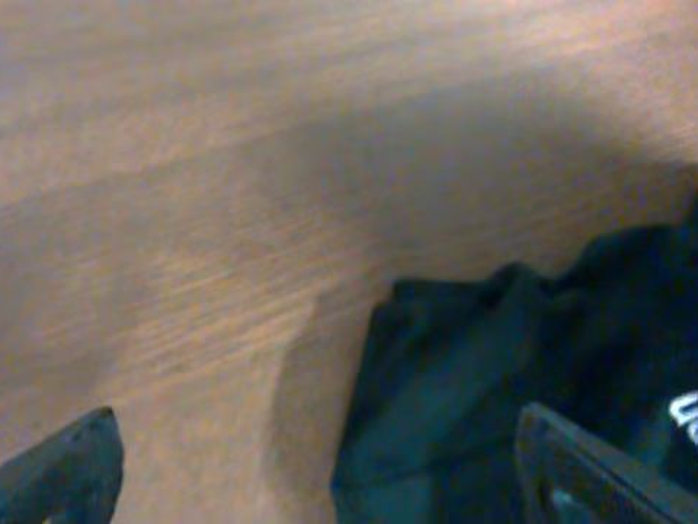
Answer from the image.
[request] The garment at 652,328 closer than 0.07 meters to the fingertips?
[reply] Nope.
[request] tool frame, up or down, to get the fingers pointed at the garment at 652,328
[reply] Down.
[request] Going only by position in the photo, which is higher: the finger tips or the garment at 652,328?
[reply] The garment at 652,328.
